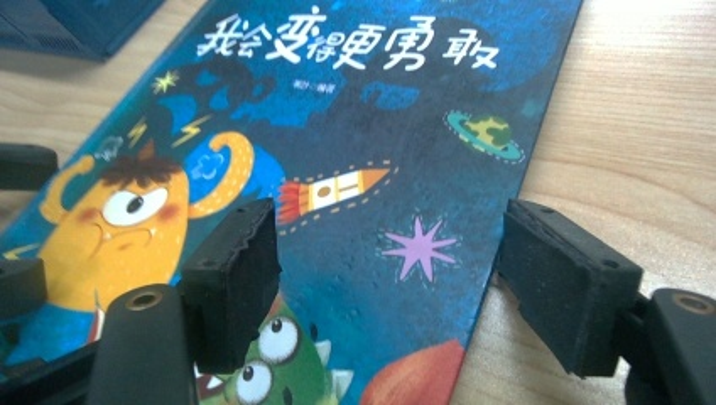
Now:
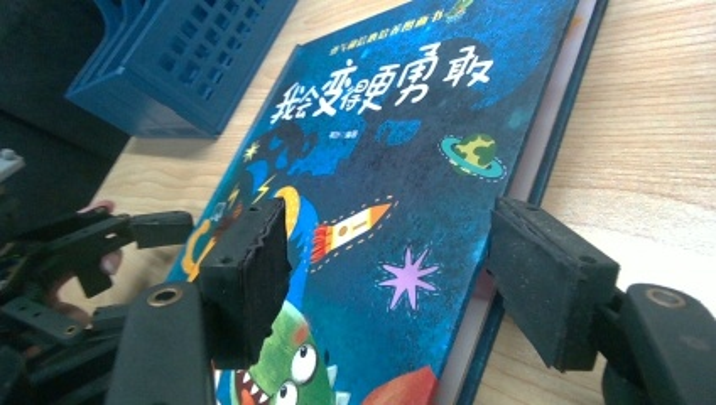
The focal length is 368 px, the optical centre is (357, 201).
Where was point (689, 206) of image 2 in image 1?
[652, 187]
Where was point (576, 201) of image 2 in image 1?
[549, 173]
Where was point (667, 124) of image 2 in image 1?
[632, 112]
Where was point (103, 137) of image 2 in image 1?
out of view
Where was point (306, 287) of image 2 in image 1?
hidden
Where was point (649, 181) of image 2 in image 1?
[617, 161]
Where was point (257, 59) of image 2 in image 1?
out of view
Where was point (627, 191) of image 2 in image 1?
[597, 168]
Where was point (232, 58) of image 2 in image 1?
out of view
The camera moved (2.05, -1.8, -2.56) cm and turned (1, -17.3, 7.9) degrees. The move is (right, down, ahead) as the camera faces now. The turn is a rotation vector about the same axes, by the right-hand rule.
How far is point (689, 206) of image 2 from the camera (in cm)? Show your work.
In image 1: (652, 187)
Lens distortion: small
Without the rotation = (652, 187) rotated by (-1, 17.3, -7.9) degrees = (894, 123)
Disparity in x = 894 − 689 = 205 px
Pixels from centre = 894 − 357 = 537 px
Depth = (focal length × move right − pixels from centre × move ahead) / disparity = (368 × 2.05 − 537 × (-2.56)) / 205 = (754.4 − (-1374.72)) / 205 = 2129.12 / 205 = 10.4 cm
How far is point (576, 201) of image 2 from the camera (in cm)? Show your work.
In image 1: (549, 173)
Lens distortion: small
Without the rotation = (549, 173) rotated by (-1, 17.3, -7.9) degrees = (715, 132)
Disparity in x = 715 − 576 = 139 px
Pixels from centre = 715 − 357 = 358 px
Depth = (focal length × move right − pixels from centre × move ahead) / disparity = (368 × 2.05 − 358 × (-2.56)) / 139 = (754.4 − (-916.48)) / 139 = 1670.88 / 139 = 12.0 cm
